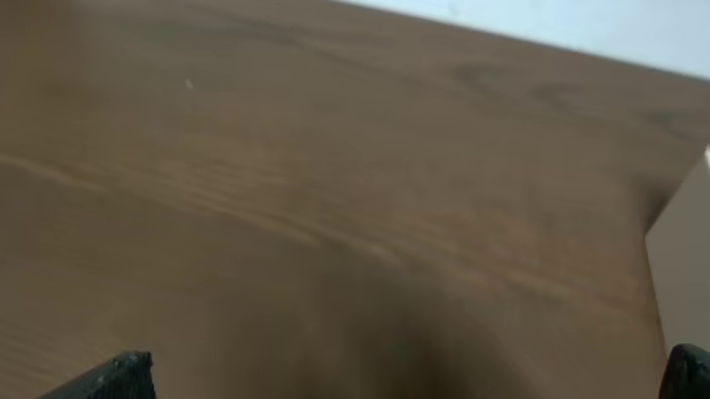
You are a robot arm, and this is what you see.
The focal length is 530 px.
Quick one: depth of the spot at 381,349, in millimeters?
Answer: Somewhere near 319mm.
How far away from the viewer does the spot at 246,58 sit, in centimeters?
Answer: About 52.6cm from the camera.
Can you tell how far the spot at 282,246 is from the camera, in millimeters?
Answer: Estimated at 369mm.
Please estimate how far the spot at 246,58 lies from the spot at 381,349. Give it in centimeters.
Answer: That's roughly 33.1cm.
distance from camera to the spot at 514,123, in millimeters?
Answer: Around 478mm.
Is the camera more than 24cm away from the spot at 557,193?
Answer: Yes.
